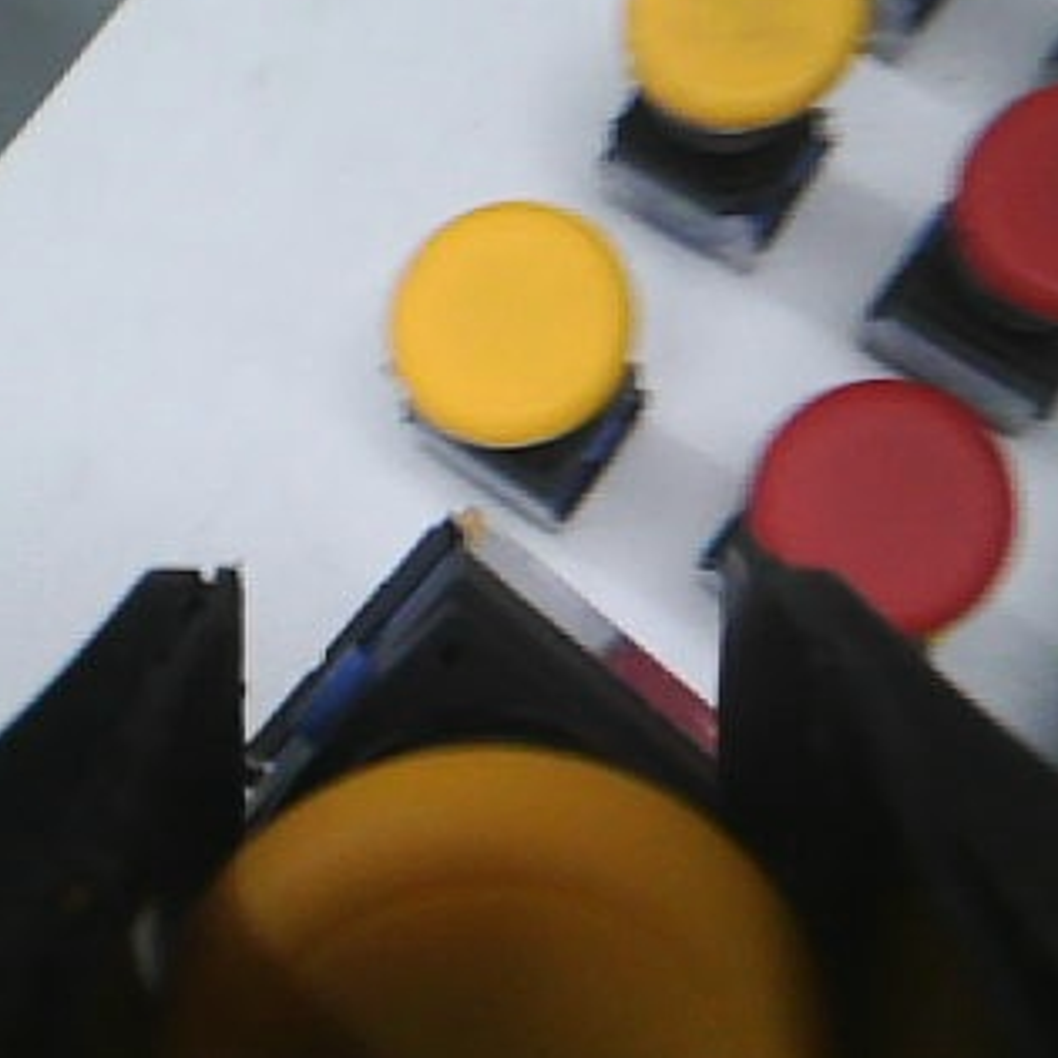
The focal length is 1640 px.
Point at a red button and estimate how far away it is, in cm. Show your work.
Location: (881, 492)
Edge pixels: (780, 430), (1002, 556)
Span in the image = sqrt((1002 - 780)^2 + (556 - 430)^2) = 255 px
Physical span: about 3.5 cm
Depth = focal length * physical span / span in the image = 1640 * 3.5 / 255 = 22.5 cm
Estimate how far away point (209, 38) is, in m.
0.348
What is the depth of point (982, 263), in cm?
24.8
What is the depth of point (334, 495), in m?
0.319
